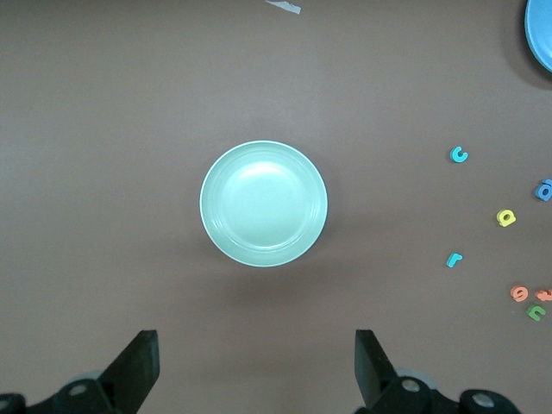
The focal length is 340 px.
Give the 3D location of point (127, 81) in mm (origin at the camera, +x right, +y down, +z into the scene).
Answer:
(-235, -200, 515)

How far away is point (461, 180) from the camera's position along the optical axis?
54.5 cm

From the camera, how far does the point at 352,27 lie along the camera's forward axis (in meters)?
0.511

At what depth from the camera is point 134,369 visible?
0.125 metres

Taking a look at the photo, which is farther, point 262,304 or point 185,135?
point 262,304

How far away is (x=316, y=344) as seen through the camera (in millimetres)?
576

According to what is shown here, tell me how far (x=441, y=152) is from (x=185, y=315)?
0.503 metres

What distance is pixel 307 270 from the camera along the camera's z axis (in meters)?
0.559

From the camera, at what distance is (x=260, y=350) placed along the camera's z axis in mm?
575

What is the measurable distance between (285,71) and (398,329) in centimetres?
46.9

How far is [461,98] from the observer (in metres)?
0.529

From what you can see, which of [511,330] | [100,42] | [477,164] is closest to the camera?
[100,42]

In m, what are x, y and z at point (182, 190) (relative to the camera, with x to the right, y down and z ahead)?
(-0.155, -0.033, 0.538)

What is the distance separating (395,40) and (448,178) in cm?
23.5

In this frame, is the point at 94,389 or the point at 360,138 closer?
the point at 94,389

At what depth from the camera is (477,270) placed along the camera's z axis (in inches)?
22.25

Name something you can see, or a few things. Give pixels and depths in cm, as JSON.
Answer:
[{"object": "green plate", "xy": [264, 203], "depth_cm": 53.5}]

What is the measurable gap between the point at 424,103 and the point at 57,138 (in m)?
0.585
